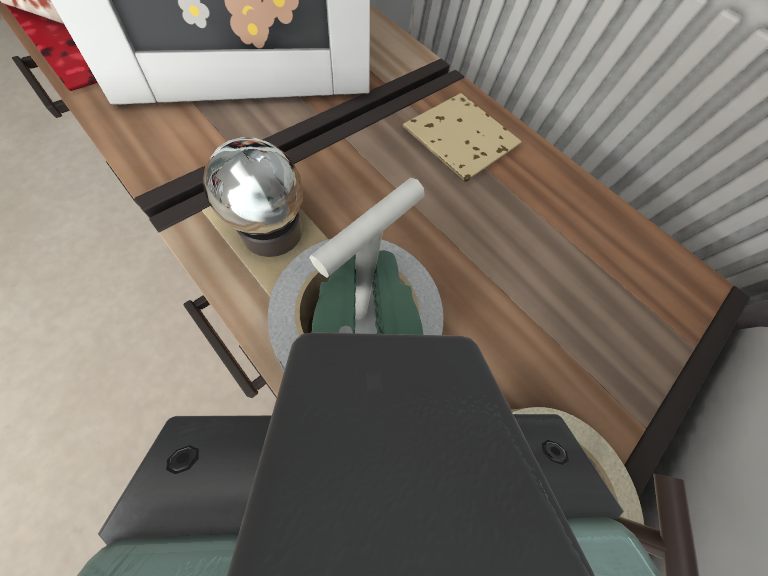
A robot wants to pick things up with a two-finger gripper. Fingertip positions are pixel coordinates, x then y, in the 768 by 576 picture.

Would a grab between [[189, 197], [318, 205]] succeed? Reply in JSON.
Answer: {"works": true}

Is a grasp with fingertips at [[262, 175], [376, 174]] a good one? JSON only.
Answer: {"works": false, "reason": "finger_hits_object"}

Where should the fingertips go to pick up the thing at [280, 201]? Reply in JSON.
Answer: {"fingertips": [[193, 210], [315, 179]]}

